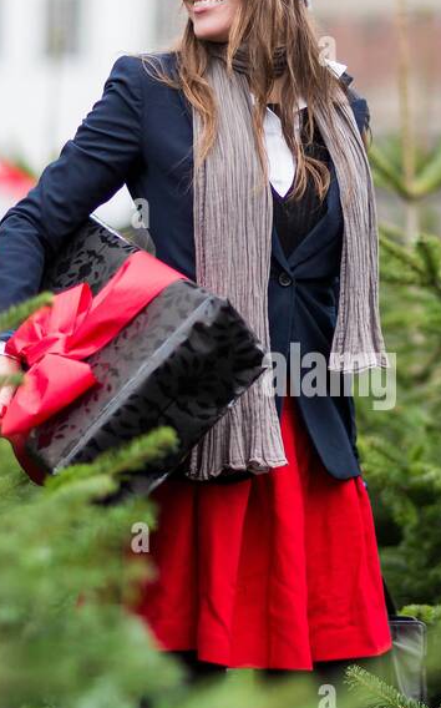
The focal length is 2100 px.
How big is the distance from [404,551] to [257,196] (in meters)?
1.48

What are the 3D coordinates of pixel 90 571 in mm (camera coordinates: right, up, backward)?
(-138, -231, -2239)

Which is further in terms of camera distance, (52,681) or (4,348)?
(4,348)

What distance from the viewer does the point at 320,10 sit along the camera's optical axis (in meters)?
25.5

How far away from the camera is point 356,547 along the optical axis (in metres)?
3.92

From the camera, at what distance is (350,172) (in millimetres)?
3942

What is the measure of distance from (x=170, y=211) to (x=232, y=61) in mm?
307

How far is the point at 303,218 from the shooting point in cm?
393

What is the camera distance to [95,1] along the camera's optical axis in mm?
28008

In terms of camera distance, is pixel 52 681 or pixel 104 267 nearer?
pixel 52 681

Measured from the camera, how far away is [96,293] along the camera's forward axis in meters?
3.62

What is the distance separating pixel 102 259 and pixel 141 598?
0.60m

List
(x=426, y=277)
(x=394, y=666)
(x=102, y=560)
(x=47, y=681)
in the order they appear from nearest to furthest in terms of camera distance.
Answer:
(x=47, y=681)
(x=102, y=560)
(x=394, y=666)
(x=426, y=277)

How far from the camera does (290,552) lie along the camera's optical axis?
3.78 metres

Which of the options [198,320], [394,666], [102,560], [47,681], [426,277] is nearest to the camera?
[47,681]

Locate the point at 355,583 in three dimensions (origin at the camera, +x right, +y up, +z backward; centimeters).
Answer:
(25, -43, -391)

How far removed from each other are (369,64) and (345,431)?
69.9ft

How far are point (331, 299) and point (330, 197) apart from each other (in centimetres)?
20

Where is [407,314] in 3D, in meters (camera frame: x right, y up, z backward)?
(0.55, 0.11, -6.11)

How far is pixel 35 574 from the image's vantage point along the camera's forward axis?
80.8 inches

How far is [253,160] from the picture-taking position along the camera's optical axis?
3.81m

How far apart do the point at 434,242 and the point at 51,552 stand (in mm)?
2834

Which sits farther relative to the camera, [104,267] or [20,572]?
[104,267]
